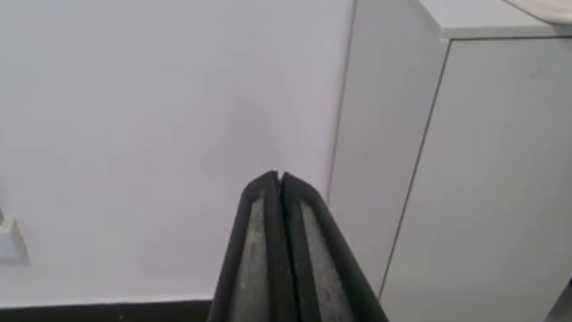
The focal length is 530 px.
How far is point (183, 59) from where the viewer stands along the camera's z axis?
61.7 centimetres

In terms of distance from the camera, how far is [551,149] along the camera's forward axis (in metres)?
0.466

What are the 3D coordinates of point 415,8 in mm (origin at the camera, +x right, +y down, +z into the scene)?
(98, -116, 431)

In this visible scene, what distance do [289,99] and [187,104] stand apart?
126 mm

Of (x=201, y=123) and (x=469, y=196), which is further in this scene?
(x=201, y=123)

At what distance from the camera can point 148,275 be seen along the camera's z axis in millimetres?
812

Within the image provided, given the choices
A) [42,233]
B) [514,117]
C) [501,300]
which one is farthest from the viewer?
[42,233]

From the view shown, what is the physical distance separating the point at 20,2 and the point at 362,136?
39.3cm

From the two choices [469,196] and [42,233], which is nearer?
[469,196]

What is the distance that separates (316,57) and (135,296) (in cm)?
48.5

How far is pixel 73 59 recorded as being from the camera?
1.953ft

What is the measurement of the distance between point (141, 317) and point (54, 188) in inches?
11.36

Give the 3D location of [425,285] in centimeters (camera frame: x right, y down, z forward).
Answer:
(14.4, 13.1, 55.7)

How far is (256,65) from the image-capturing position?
0.637 m

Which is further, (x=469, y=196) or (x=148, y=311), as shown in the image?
(x=148, y=311)

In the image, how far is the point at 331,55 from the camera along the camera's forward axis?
64.3 cm

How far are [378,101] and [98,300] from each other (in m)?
0.571

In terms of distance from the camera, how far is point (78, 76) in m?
0.608

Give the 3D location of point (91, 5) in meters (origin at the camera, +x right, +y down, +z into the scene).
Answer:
(-0.210, -0.167, 0.567)

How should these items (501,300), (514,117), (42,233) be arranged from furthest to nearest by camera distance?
(42,233), (501,300), (514,117)

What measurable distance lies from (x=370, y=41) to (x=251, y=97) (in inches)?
6.77

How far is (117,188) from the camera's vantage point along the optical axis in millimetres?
706

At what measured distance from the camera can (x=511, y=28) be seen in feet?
1.275
